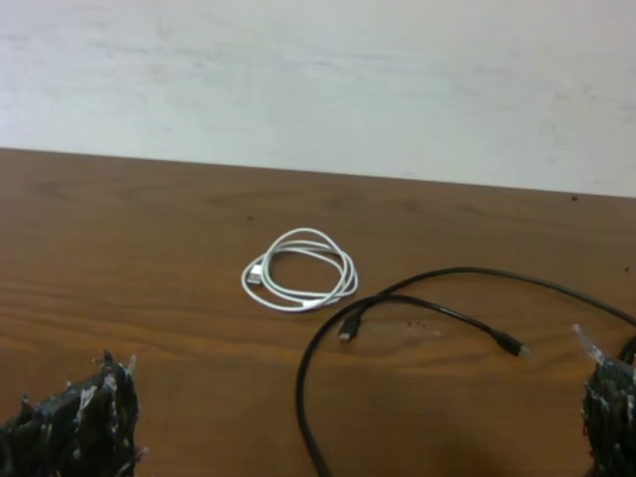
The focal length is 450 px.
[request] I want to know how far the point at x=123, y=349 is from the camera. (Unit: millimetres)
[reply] 330 millimetres
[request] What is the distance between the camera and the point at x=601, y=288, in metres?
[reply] 0.417 metres
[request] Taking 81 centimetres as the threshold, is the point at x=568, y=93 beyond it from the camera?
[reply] No
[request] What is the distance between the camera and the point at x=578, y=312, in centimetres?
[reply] 38.6 centimetres
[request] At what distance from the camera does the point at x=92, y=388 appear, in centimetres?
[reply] 8.3 centimetres
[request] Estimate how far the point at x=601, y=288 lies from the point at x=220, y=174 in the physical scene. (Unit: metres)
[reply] 0.457 metres
